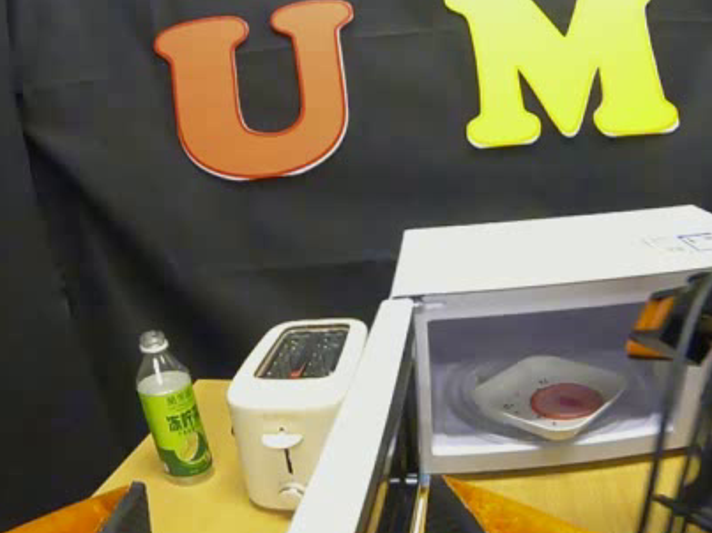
Let me know the depth of the point at (x=553, y=52). Give it in cm. Digits only.
Answer:
76.5
Find the distance between the point at (x=626, y=382) and the camera. Give it in cm. Digits only.
Answer:
59.6
Estimate how far from the lens the point at (x=68, y=413) is. Give it in cm. Digits only.
Answer:
82.5
Which of these is closer to the viewer: the point at (x=507, y=293) or the point at (x=237, y=152)?
Answer:
point at (x=507, y=293)
How much distance separates the camera from the point at (x=313, y=175) in cm? Digits only.
Answer:
82.2
What is the distance between the camera and the point at (x=509, y=336) in cm? Digits only.
Answer:
70.1
